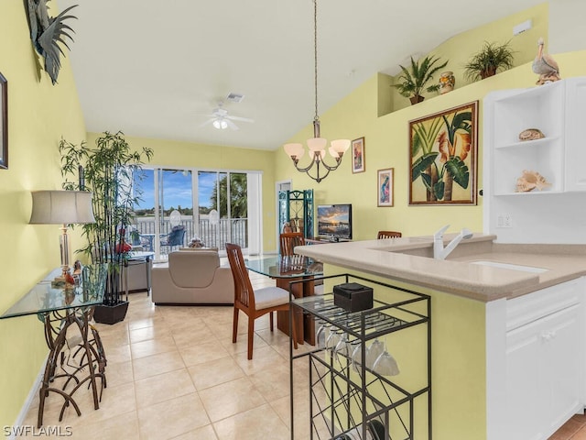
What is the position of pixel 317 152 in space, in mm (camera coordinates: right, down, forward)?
(255, -707, 3285)

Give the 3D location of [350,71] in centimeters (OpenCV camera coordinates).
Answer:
(88, -229, 482)

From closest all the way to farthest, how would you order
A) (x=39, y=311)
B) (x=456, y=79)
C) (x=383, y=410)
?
(x=383, y=410) → (x=39, y=311) → (x=456, y=79)

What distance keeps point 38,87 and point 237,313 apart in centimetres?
253

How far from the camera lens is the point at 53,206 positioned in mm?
2164

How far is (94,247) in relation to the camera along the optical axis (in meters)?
4.13

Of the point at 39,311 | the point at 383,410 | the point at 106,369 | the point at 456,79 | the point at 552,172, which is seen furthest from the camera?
the point at 456,79

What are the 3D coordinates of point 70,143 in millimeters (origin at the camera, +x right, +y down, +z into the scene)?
(-2897, -998, 4082)

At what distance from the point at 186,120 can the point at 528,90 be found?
17.6 feet

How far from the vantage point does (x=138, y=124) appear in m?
5.92

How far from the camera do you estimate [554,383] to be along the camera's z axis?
1549mm

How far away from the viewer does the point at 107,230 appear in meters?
3.72

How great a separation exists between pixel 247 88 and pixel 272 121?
140 cm

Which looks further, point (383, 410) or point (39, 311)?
point (39, 311)

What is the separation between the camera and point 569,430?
172cm

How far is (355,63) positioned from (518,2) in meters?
1.97

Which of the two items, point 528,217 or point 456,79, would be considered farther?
point 456,79

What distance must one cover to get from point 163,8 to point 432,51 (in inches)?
138

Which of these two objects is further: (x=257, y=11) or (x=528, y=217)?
(x=257, y=11)

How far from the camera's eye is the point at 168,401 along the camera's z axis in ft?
6.97

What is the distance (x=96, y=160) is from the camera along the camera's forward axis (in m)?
3.54

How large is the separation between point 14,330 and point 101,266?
1304mm

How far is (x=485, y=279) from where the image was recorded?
3.10 feet
